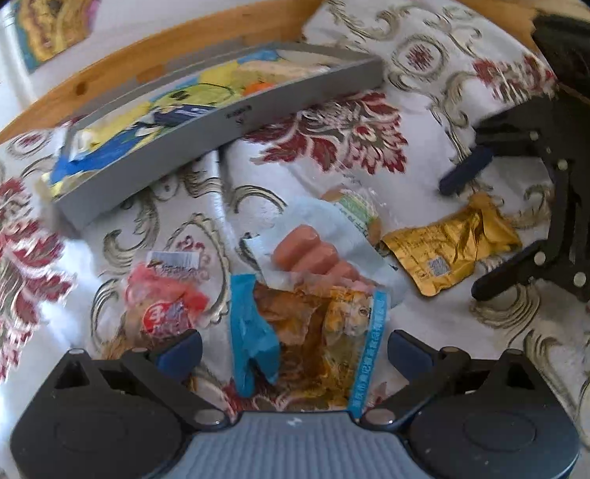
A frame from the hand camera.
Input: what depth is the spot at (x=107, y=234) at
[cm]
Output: 21.5 centimetres
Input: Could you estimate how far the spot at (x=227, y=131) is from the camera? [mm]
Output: 228 millimetres
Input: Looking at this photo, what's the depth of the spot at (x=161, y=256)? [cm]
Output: 16.9 centimetres
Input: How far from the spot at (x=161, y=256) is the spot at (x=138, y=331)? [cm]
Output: 5.0 centimetres
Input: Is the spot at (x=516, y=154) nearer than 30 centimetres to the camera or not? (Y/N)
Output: Y
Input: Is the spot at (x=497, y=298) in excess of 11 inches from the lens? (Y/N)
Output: N
